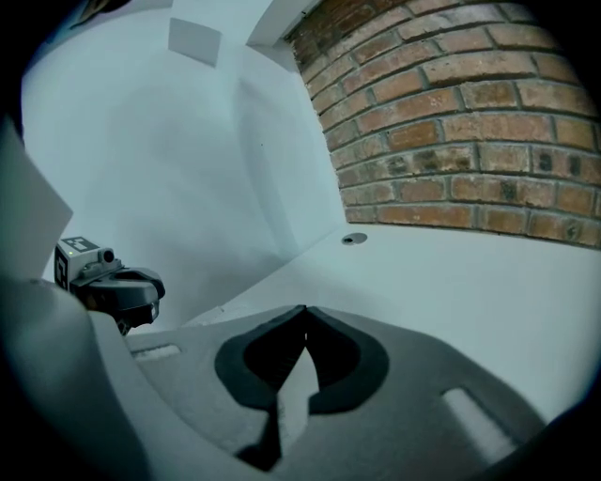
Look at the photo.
Query: Can you tell how far the point at (259, 287) is from the camera in centimeters? Round it. Format: JSON
Result: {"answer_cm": 30}
Query: Which one is deeper in the image, the point at (399, 301) or the point at (208, 223)? Format: JSON
Result: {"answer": "point at (208, 223)"}
Query: How far off is the point at (196, 193) from the point at (360, 209) in centimeters? Round it. Format: JSON
Result: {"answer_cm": 49}
Query: Tell me how far it is between the point at (313, 214) and the point at (337, 108). Give it in centimeters. Round it. Format: JSON
Result: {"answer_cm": 31}
Query: Please report the distance between the lens and the point at (313, 214). Give it in centimeters. Round it. Format: JSON
Result: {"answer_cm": 41}
Query: Tell me whether the point at (337, 108) is closer to the camera than the point at (196, 193). Format: JSON
Result: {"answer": true}
